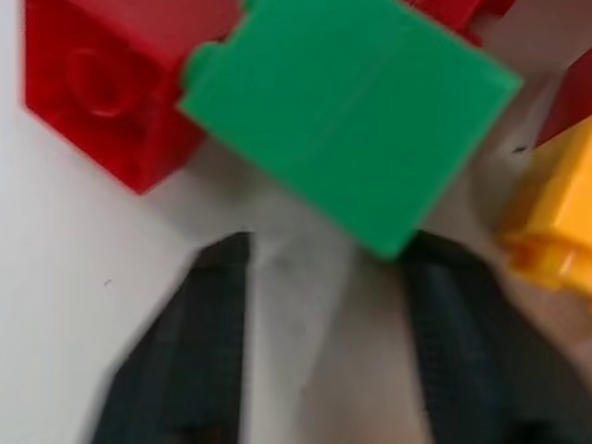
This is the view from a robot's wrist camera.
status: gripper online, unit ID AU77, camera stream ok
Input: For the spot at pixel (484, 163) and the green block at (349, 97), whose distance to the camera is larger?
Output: the spot at pixel (484, 163)
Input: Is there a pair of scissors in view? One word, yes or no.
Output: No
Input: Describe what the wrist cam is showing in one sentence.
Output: Red, green and yellow-orange plastic toy bricks sit on a pale surface, with two blurry dark gripper fingers reaching in from the bottom edge.
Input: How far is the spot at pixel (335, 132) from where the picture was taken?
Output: 76 mm
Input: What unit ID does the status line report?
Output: The unit ID is AU77.
